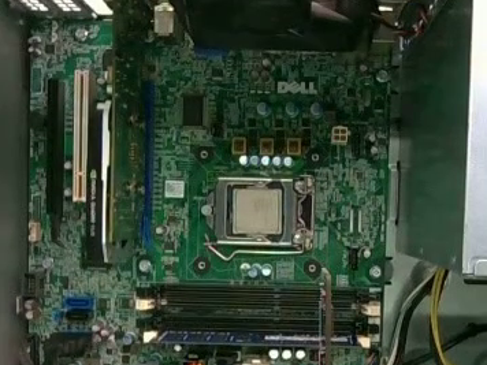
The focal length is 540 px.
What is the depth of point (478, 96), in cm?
22.5
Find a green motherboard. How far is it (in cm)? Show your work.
Location: (203, 179)
Edge pixels: (30, 185), (386, 195)
Span in pixels = sqrt((386 - 30)**2 + (195 - 185)**2) = 356 px
Actual span ~ 24.2 cm
Depth = focal length * actual span / span in pixels = 540 * 24.2 / 356 = 36.7 cm
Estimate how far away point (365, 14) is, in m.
0.268
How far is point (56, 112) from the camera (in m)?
0.356
